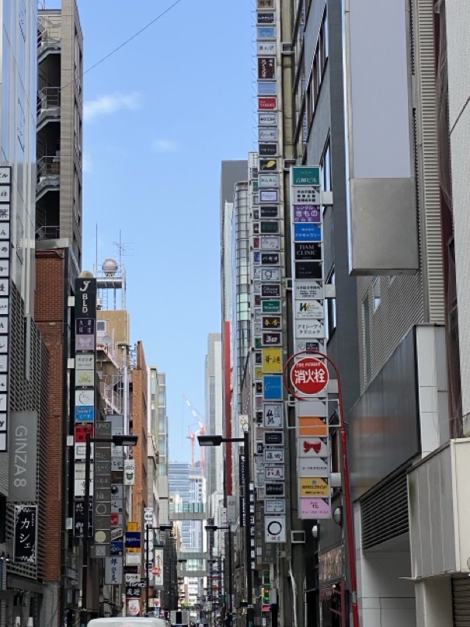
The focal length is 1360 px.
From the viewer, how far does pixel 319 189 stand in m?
38.4

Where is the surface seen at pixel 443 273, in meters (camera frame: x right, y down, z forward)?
(3.38, -0.65, 22.14)

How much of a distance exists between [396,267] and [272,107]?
50707mm

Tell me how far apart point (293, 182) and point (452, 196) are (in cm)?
1806

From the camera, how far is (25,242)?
51826 millimetres

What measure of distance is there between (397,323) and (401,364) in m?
3.00

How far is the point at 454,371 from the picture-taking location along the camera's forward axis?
20953mm

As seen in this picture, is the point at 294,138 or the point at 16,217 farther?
the point at 294,138

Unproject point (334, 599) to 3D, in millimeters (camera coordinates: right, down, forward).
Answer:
(2946, 8480, 40502)

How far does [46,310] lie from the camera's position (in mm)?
67263

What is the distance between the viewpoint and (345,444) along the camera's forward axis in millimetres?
27812

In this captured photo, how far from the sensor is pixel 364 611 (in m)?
30.8

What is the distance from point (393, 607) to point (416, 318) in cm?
946

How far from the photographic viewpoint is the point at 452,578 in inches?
871

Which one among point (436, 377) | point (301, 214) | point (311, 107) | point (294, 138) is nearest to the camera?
point (436, 377)

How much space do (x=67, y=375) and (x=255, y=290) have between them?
35.2ft

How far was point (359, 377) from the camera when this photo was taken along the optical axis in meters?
39.5

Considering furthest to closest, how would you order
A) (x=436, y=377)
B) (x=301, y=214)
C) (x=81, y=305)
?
1. (x=81, y=305)
2. (x=301, y=214)
3. (x=436, y=377)

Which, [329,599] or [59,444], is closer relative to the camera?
[329,599]

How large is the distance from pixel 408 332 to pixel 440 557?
439 cm

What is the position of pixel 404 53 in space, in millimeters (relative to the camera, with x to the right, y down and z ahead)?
(2941, -4524, 23754)

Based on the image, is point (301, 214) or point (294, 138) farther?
point (294, 138)

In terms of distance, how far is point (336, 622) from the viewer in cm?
4176
